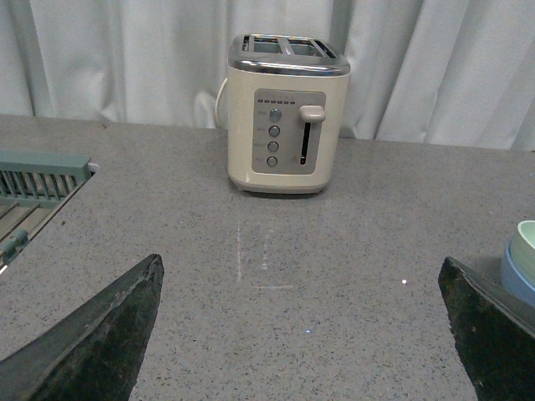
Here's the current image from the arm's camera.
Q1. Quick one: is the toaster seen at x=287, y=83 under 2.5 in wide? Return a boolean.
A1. False

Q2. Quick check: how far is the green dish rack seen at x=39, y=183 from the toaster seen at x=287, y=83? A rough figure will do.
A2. 0.46 m

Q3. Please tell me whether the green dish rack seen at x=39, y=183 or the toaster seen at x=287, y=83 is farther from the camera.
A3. The green dish rack

